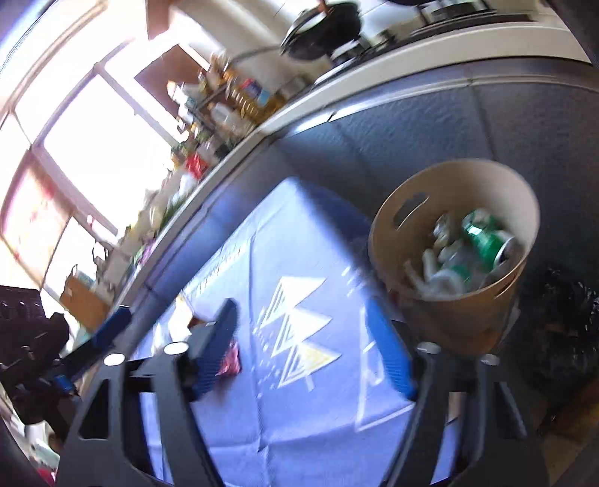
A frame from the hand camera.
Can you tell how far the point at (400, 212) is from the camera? The point at (400, 212) lies at roughly 30.2 centimeters from the camera.
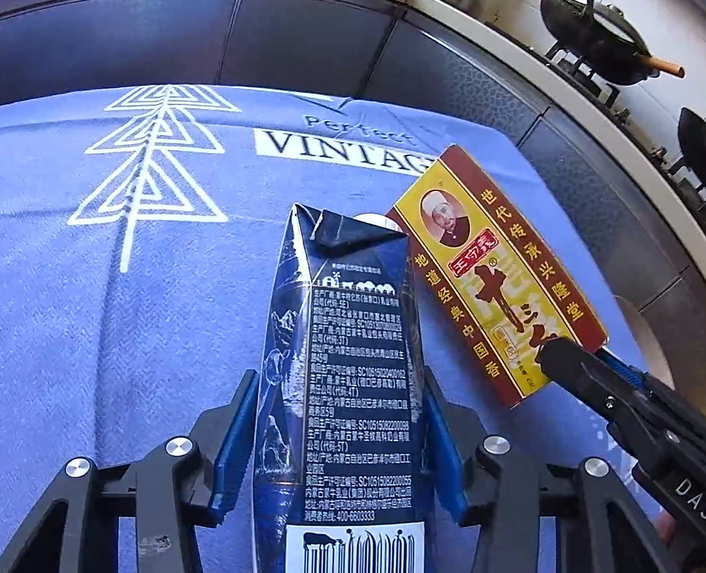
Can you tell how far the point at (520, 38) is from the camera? The point at (520, 38) lies at roughly 85.8 centimeters from the camera.
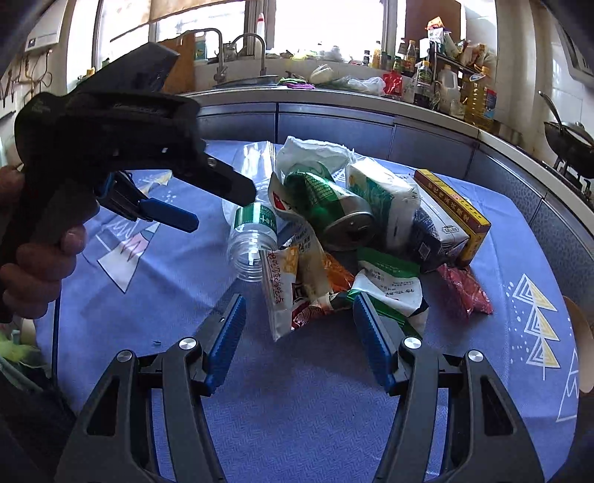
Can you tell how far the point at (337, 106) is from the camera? The point at (337, 106) lies at roughly 62.5 centimeters from the camera.
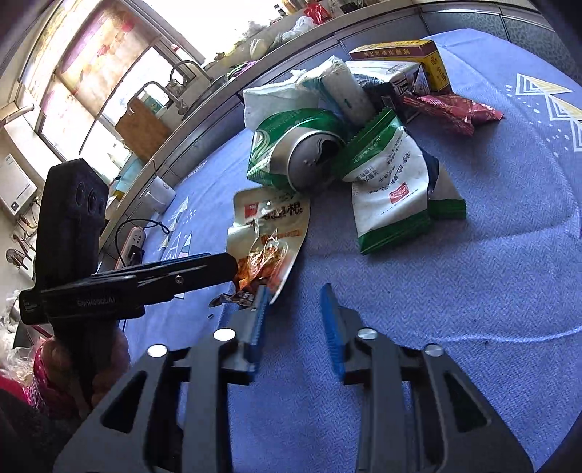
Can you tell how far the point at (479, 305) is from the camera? The point at (479, 305) lies at roughly 7.1 centimeters from the camera.
